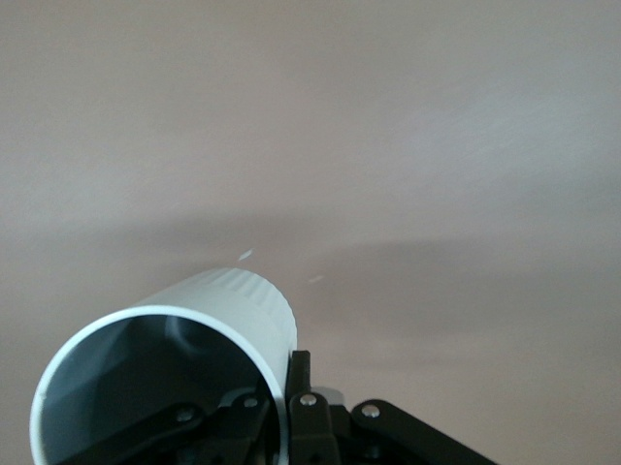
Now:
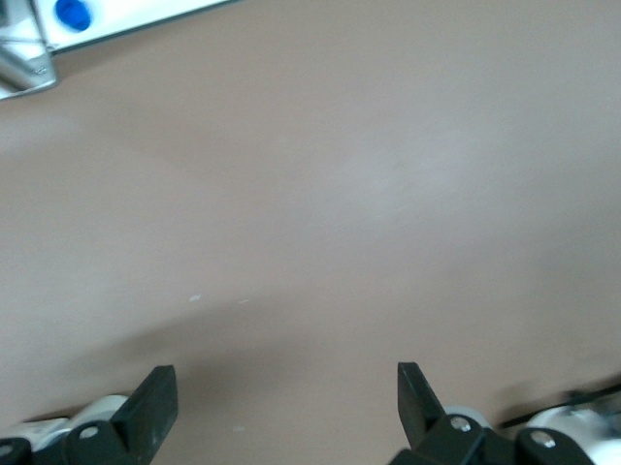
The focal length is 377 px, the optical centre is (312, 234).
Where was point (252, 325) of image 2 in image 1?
[307, 320]
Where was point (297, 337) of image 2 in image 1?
[367, 355]
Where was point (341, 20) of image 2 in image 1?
out of view
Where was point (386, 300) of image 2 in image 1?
[516, 339]
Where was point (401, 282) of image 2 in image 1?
[549, 319]
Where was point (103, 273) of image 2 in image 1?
[110, 191]
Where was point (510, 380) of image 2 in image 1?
out of view
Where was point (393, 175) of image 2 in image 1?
[596, 148]
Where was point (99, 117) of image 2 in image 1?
out of view
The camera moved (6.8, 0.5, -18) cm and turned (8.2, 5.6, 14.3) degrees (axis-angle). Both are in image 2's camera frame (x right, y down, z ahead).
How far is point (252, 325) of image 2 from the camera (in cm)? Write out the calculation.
Same point in image 1: (307, 320)
Lens distortion: small
With the camera's turn undone = (307, 320) rotated by (-8.2, -5.6, -14.3) degrees = (299, 382)
Disparity in y = 382 − 325 = 57 px
Pixels from centre = 382 − 234 = 148 px
Depth = (focal length × move down − pixels from centre × move ahead) ÷ disparity = (377 × 0.5 − 148 × (-18)) ÷ 57 = (188.5 − (-2664)) ÷ 57 = 2852.5 ÷ 57 = 50.0 cm
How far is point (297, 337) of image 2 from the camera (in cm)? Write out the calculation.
Same point in image 1: (367, 355)
Lens distortion: small
With the camera's turn undone = (367, 355) rotated by (-8.2, -5.6, -14.3) degrees = (368, 401)
Disparity in x = 368 − 297 = 71 px
Pixels from centre = 368 − 312 = 56 px
Depth = (focal length × move right − pixels from centre × move ahead) ÷ disparity = (377 × 6.8 − 56 × (-18)) ÷ 71 = (2563.6 − (-1008)) ÷ 71 = 3571.6 ÷ 71 = 50.3 cm
